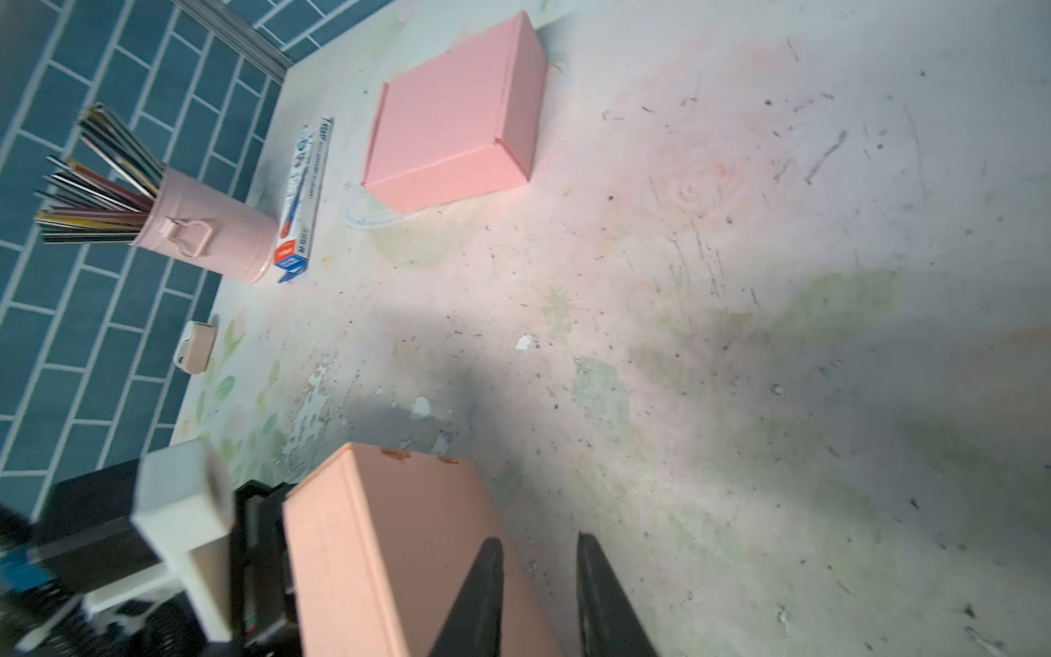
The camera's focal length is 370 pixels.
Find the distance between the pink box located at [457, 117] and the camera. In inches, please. 11.0 in
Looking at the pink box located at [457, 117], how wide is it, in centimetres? 17.1 cm
